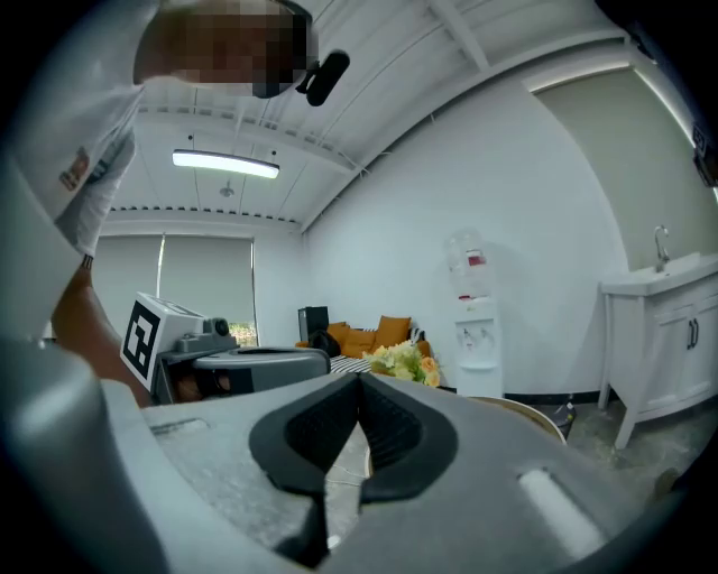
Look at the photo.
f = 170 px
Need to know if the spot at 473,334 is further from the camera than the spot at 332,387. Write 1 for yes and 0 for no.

1

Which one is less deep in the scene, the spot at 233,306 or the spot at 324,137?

spot at 324,137

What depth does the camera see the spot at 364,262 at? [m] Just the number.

2.20

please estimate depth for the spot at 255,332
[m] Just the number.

2.74

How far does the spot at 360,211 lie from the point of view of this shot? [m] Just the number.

2.23

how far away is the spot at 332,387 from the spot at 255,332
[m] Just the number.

3.38

